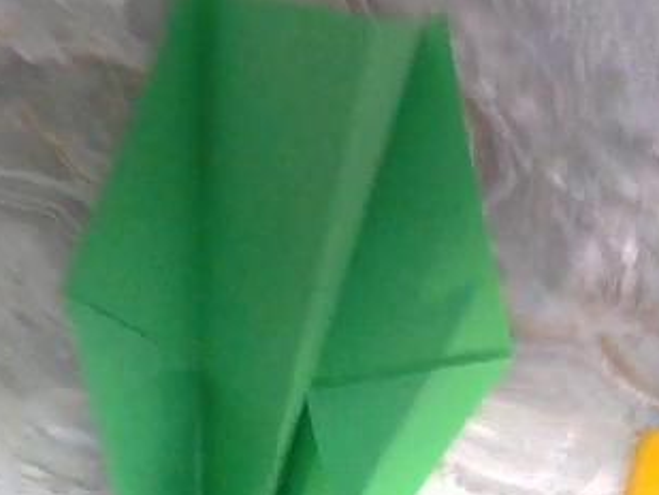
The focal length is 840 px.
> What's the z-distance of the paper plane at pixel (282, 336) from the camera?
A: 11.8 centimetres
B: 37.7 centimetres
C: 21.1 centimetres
C
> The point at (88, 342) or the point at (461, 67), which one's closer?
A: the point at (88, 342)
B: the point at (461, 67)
A
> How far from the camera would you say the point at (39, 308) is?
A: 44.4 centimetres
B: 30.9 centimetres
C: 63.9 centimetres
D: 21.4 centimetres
D
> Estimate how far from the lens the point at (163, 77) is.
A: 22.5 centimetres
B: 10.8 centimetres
A
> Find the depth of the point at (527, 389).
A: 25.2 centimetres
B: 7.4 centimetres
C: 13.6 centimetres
A
